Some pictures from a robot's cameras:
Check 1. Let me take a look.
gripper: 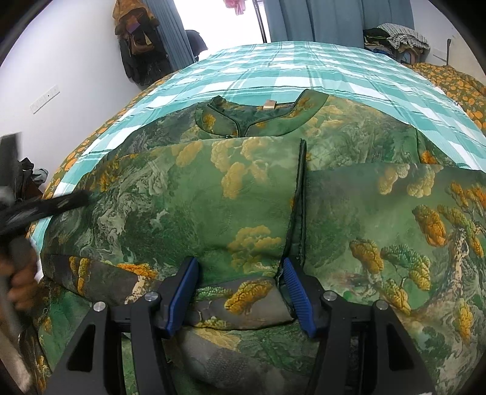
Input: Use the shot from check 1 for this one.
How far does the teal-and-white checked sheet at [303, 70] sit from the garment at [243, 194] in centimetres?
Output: 48.4
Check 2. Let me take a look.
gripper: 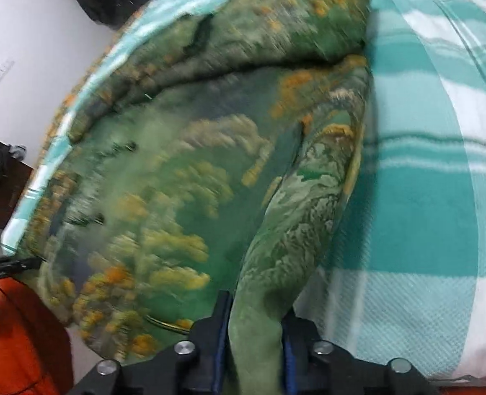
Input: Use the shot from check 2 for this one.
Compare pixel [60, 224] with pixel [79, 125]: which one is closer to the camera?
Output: pixel [60, 224]
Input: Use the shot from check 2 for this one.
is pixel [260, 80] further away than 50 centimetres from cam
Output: No.
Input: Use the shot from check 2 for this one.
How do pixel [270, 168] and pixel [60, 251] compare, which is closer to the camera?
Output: pixel [270, 168]
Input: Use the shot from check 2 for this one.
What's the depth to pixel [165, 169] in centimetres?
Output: 22.1
